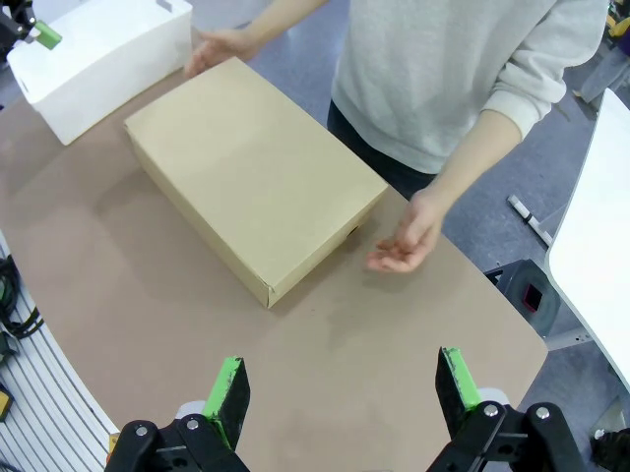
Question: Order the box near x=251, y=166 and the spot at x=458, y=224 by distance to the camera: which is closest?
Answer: the box near x=251, y=166

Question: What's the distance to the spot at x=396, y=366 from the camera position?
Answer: 18.5 inches

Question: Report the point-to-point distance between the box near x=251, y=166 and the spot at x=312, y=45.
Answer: 72.3 inches

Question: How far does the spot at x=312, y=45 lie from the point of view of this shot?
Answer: 75.0 inches

